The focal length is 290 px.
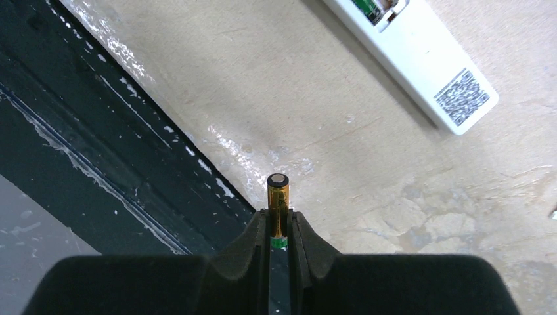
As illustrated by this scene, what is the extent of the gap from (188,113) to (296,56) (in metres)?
0.081

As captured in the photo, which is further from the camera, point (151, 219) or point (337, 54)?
point (151, 219)

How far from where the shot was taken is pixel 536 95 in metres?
0.201

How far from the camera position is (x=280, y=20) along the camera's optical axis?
6.93 inches

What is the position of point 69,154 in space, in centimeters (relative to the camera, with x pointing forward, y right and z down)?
(19.0, -14.4, -0.5)

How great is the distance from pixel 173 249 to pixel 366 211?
153 mm

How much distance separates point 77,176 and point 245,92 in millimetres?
130

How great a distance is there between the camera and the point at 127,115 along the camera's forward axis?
0.189 meters

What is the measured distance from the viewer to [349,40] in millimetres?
182

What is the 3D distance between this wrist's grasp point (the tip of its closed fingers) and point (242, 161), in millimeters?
70

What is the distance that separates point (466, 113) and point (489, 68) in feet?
0.138

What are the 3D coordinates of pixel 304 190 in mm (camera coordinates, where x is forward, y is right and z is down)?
(218, 16, 22)

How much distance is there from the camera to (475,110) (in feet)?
0.593

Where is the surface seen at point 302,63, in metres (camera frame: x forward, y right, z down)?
(0.186, 0.012, -0.064)

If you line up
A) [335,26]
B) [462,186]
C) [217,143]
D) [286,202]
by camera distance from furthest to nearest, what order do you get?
[462,186] → [217,143] → [335,26] → [286,202]

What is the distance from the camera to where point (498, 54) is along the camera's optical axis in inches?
7.48

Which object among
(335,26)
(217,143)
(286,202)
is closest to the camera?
(286,202)

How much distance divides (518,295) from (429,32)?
26.7cm

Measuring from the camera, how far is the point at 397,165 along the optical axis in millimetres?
215

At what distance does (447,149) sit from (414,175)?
0.100 ft

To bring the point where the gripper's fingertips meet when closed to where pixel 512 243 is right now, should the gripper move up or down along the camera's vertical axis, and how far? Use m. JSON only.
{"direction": "down", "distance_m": 0.046}

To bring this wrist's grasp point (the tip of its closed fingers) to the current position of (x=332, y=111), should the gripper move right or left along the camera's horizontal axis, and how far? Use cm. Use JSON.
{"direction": "right", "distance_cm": 3.5}

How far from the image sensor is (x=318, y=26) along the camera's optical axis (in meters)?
0.178

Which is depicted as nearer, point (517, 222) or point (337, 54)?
point (337, 54)

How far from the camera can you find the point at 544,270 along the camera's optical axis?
0.259m

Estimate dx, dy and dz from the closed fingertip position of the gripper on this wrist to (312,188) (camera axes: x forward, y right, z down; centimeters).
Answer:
(6.9, 2.4, -0.6)

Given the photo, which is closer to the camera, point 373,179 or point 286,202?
point 286,202
